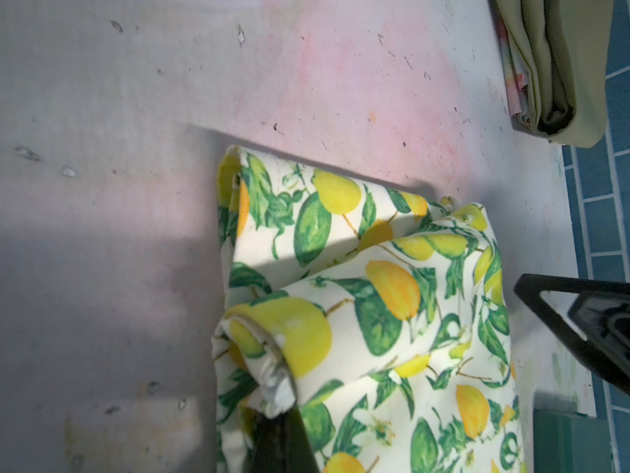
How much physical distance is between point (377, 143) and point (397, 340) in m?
0.116

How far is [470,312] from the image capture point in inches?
5.68

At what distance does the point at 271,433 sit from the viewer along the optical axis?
0.226 ft

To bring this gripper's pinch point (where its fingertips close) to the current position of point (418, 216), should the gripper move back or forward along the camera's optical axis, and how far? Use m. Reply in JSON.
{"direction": "forward", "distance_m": 0.056}

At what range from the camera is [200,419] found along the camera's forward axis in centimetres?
8.2

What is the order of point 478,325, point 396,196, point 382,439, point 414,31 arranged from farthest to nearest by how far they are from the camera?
point 414,31
point 478,325
point 396,196
point 382,439

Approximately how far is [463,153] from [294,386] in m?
0.253

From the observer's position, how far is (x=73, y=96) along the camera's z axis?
71mm

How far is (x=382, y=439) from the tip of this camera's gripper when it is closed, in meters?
0.043

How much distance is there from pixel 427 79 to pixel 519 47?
0.591 feet

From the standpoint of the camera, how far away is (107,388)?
66 mm

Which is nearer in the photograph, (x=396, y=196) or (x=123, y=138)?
(x=123, y=138)

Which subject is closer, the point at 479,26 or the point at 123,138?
the point at 123,138

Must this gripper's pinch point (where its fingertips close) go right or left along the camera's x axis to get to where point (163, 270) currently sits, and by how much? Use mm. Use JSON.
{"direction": "left", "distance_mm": 37}

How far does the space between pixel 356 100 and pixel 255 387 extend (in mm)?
148

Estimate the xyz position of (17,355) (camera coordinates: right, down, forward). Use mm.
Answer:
(-75, 28, 55)

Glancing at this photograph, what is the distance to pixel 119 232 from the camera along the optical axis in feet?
0.242

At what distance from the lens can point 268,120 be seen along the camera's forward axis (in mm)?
117

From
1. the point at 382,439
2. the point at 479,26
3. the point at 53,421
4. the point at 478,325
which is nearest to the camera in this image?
the point at 53,421

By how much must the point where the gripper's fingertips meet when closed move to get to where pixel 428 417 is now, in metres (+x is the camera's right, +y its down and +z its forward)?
(0.065, 0.022, 0.037)

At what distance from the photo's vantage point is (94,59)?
0.076 meters

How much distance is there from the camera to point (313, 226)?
0.100 metres

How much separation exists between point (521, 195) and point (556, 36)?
0.152 metres

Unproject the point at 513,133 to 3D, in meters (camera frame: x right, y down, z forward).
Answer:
(0.232, -0.112, 0.359)

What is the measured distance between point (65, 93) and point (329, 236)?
3.67 inches

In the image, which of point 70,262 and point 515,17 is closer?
point 70,262

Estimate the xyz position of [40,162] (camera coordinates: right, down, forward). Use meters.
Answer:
(-0.075, -0.019, 0.064)
